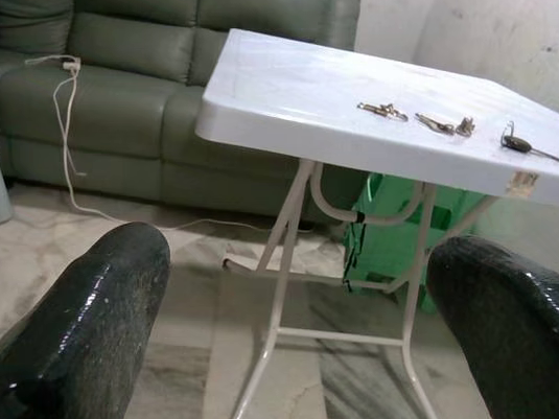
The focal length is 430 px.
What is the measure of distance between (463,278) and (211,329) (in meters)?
1.092

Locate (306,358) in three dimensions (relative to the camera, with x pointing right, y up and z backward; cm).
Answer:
(7.0, -38.7, -109.9)

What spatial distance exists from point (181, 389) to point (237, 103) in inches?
28.85

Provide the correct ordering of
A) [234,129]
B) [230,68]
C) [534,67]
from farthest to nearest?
[534,67], [230,68], [234,129]

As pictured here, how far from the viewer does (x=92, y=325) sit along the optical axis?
62 millimetres

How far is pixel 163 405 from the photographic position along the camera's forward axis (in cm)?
90.8

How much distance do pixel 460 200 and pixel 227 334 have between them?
742mm

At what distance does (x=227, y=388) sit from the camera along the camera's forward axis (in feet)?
3.199

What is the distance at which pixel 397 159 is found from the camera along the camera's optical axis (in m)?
0.482

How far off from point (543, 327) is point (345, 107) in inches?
20.76

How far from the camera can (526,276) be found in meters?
0.074

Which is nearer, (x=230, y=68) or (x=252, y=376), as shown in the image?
(x=230, y=68)

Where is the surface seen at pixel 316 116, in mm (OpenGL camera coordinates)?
(42, 107, -493)

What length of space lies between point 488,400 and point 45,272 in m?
1.290

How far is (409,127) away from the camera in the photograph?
53.8 centimetres

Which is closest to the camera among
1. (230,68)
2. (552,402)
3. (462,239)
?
(552,402)

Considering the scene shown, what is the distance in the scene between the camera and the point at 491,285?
8.0 cm

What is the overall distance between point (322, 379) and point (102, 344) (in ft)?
3.523

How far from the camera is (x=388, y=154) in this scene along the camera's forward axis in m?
0.478

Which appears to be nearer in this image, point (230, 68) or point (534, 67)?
point (230, 68)

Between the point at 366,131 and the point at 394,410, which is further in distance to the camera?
the point at 394,410

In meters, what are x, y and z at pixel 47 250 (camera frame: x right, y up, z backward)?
(-0.683, -0.120, -1.237)

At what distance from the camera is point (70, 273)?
2.80 inches
